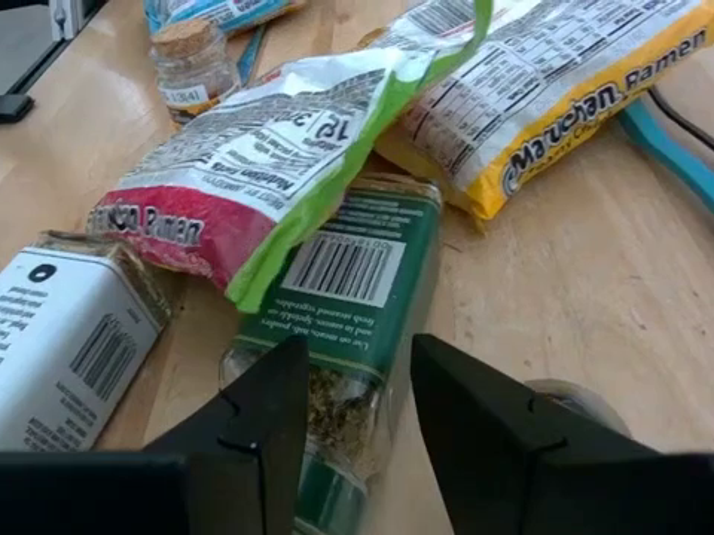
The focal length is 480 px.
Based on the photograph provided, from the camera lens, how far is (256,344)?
0.397 feet

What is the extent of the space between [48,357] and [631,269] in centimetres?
18.9

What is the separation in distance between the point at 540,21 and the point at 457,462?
18.6cm

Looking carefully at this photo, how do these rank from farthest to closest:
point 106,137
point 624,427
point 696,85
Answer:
point 106,137
point 696,85
point 624,427

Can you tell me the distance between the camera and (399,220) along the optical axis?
142 mm

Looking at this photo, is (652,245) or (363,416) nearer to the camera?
(363,416)

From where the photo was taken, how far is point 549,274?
177 mm

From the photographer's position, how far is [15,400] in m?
0.118

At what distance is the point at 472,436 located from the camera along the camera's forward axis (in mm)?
76

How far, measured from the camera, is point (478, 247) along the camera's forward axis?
189mm

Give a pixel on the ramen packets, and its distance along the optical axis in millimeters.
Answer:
(250, 164), 127 millimeters

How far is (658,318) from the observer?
16.1 cm

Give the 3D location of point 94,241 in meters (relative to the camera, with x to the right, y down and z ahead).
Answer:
(-0.088, -0.009, 0.153)

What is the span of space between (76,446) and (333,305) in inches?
3.60

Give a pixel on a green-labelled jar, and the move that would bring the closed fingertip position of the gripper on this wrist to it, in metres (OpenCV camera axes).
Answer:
[345, 303], offset (-0.003, -0.010, 0.014)

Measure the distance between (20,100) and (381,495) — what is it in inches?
13.86

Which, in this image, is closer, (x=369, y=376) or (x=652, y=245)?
(x=369, y=376)

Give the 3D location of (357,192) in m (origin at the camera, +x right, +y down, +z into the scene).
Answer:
(0.000, -0.023, 0.151)

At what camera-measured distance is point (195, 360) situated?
0.167 meters
